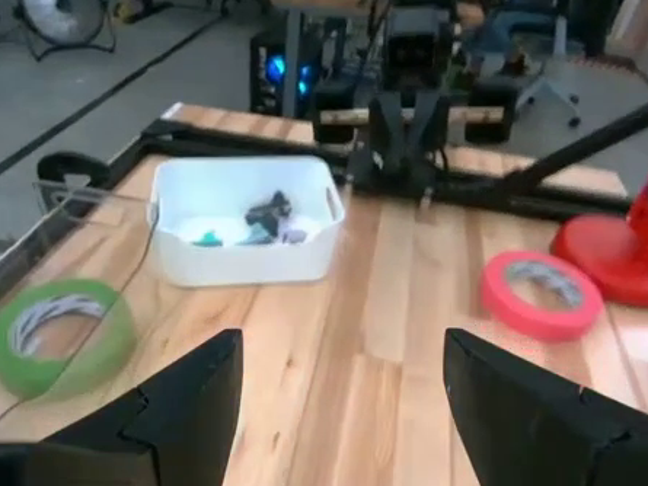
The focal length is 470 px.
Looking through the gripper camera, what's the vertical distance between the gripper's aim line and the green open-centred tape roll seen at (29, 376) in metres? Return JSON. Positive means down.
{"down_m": 0.155}

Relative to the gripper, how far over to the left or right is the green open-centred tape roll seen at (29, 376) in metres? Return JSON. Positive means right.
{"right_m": -0.229}

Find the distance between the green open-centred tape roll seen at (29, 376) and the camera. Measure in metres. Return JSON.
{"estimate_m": 0.374}

